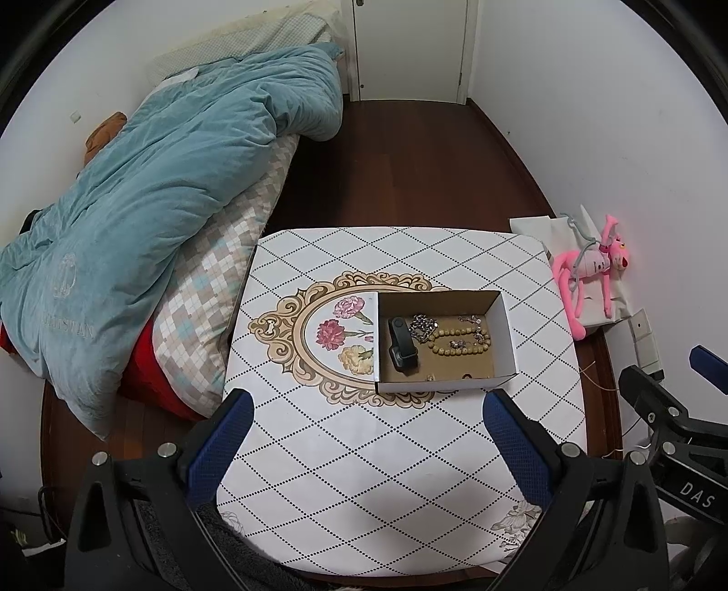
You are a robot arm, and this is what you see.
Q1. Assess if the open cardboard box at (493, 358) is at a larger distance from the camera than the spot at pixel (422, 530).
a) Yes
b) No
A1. a

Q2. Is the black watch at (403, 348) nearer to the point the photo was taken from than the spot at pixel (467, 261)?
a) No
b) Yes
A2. b

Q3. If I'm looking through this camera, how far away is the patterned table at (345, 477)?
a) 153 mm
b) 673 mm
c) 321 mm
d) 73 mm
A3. c

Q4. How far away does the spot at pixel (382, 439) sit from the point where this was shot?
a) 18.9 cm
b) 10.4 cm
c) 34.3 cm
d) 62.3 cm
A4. c

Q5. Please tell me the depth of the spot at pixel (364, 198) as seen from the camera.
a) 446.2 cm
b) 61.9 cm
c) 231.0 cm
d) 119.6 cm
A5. d

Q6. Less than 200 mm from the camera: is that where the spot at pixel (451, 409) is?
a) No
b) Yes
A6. a

